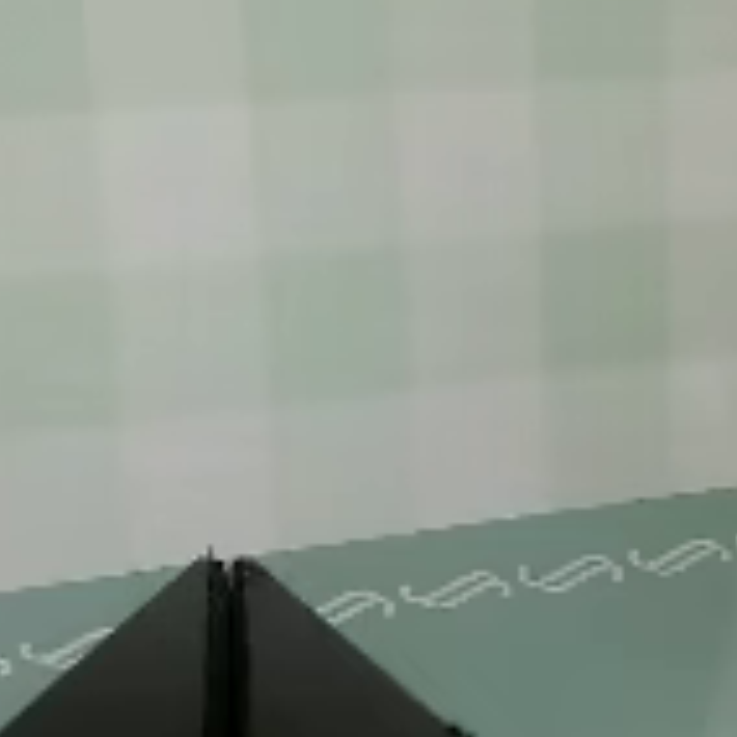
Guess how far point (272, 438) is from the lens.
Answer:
Approx. 0.328 meters
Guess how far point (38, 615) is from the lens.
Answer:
Approx. 0.312 meters
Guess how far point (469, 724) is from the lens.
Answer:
Approx. 0.355 meters
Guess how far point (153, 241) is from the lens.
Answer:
Approx. 0.313 meters
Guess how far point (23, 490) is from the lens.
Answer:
Approx. 0.308 meters
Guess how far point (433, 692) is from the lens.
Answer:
Approx. 0.350 meters
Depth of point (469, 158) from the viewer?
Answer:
Approx. 0.338 meters
